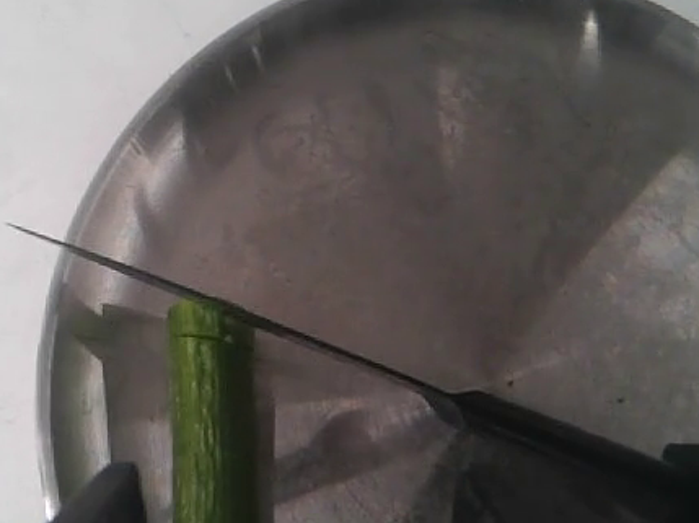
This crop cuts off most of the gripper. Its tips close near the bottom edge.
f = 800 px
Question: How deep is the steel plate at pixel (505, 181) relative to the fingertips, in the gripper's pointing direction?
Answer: 159 mm

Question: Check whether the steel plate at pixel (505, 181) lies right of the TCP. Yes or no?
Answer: yes

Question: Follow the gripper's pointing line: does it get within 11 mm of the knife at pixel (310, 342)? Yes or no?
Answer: no

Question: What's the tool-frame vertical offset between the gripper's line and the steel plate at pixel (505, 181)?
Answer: 18 mm up

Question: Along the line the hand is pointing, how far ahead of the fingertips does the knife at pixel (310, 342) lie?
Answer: 123 mm

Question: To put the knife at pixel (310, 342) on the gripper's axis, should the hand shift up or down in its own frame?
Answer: down

